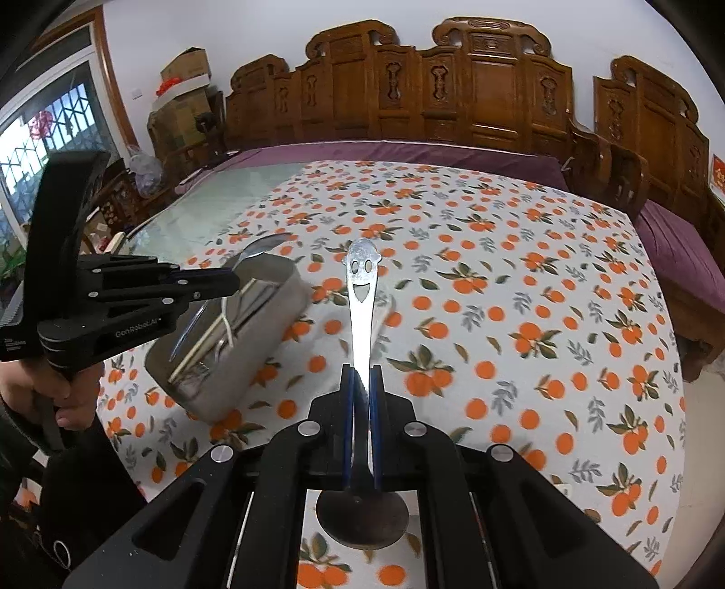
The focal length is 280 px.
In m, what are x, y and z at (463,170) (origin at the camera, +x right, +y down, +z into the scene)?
(0.237, -0.311, 0.559)

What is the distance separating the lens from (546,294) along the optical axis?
29.6 centimetres

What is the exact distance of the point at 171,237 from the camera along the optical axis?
607 mm

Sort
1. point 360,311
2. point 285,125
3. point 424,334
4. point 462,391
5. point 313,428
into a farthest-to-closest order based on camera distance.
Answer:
point 285,125
point 424,334
point 462,391
point 360,311
point 313,428

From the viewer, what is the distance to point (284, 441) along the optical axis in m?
0.072

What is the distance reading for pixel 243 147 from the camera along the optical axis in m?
1.628

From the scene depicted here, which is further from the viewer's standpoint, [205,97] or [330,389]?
[205,97]

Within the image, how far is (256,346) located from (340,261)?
176mm

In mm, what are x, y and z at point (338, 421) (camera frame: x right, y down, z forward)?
(-7, 37, 84)

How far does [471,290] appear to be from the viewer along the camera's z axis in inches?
12.60

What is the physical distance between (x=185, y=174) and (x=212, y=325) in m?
1.767

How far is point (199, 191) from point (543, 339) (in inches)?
41.58

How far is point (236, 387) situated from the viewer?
26.0 cm

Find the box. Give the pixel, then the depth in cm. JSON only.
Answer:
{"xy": [258, 363], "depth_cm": 28.6}

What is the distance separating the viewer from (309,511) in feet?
0.610

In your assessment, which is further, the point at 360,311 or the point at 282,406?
the point at 282,406

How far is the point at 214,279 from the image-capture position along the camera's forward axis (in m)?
0.178

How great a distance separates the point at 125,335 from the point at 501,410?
28.6cm
